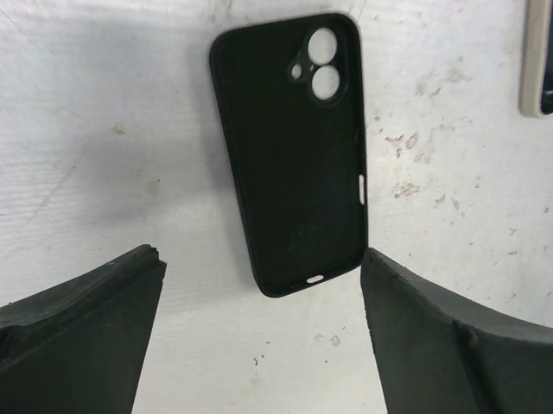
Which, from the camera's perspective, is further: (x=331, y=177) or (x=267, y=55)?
(x=331, y=177)

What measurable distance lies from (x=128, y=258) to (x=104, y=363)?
0.035 metres

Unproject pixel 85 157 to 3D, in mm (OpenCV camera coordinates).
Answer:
(-87, -23, 169)

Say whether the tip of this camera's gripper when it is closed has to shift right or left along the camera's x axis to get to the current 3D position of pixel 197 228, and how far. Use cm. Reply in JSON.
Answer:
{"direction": "left", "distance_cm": 3.6}

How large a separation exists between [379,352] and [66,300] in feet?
0.307

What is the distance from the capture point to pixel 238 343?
0.805ft

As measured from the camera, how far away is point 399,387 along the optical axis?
0.335 ft

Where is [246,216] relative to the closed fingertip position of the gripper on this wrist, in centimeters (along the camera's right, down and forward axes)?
(-0.9, -1.4, 5.7)

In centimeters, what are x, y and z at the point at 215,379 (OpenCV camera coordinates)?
(-4.1, 11.8, 25.1)

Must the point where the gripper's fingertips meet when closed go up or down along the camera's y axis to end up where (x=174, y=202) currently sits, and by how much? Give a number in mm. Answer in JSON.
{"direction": "up", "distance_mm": 21}

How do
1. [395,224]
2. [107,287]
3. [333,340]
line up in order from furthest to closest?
[333,340] → [395,224] → [107,287]

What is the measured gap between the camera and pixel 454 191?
0.872 feet

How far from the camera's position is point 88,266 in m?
0.189

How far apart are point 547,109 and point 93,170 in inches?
11.07

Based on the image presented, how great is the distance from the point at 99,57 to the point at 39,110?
0.112ft

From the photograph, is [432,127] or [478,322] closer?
[478,322]

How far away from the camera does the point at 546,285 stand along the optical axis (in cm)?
36.1

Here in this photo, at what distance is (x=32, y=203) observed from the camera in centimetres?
16.8

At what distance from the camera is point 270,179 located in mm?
204

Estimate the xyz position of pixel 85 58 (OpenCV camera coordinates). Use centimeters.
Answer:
(-8.0, -6.2, 15.5)

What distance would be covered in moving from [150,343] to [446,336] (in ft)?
0.625

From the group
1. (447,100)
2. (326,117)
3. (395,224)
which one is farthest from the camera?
(395,224)

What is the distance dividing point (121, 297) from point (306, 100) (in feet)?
0.439

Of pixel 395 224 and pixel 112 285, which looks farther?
pixel 395 224

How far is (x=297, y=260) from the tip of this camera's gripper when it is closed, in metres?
0.087

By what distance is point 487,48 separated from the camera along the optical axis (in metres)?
0.229

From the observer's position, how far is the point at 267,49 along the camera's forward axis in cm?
17.8
